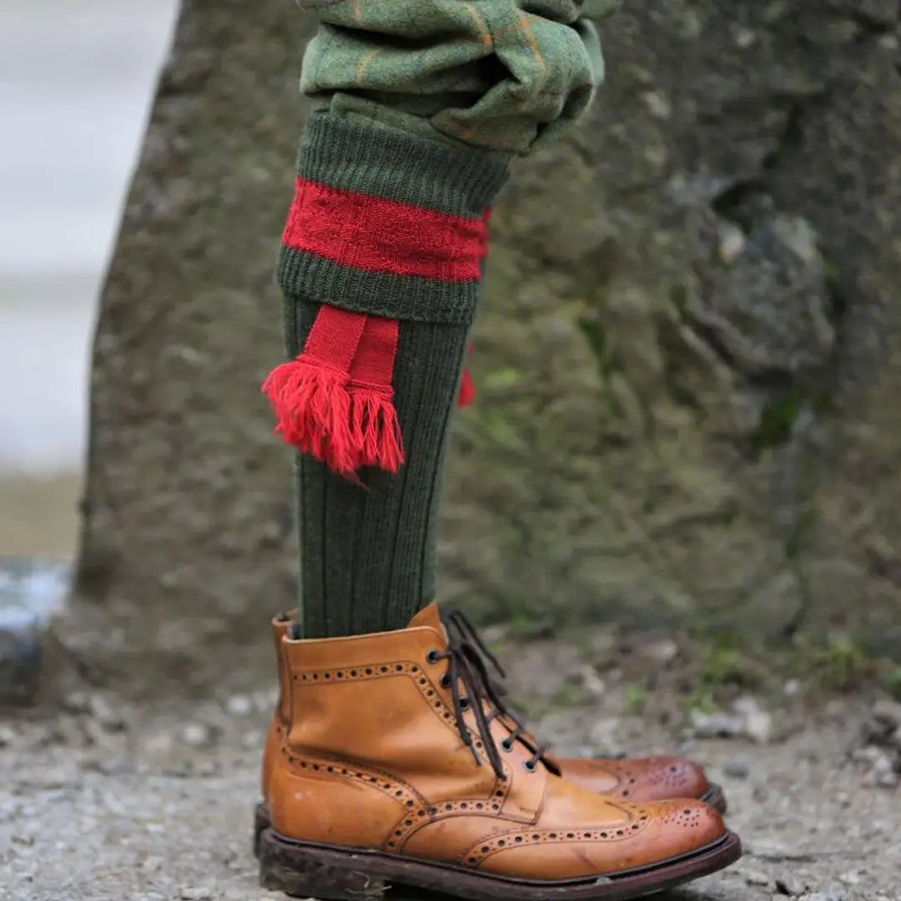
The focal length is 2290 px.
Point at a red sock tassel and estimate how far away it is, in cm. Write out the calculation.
Position in the image: (341, 394)
Edge pixels: (336, 307), (345, 475)
Size in the image = √((345 - 336)² + (475 - 307)²) = 168 px
True size ≈ 10.4 cm
Depth = focal length · true size / size in the image = 2290 · 10.4 / 168 = 141.8 cm
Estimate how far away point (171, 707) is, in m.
1.982
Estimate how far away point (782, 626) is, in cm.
198.5
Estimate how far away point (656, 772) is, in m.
1.577
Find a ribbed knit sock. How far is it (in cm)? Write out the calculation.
Position in the image: (411, 286)
Edge pixels: (357, 632), (393, 132)
Size in the image = √((393 - 357)² + (632 - 132)²) = 501 px
True size ≈ 31.3 cm
Depth = focal length · true size / size in the image = 2290 · 31.3 / 501 = 143.1 cm
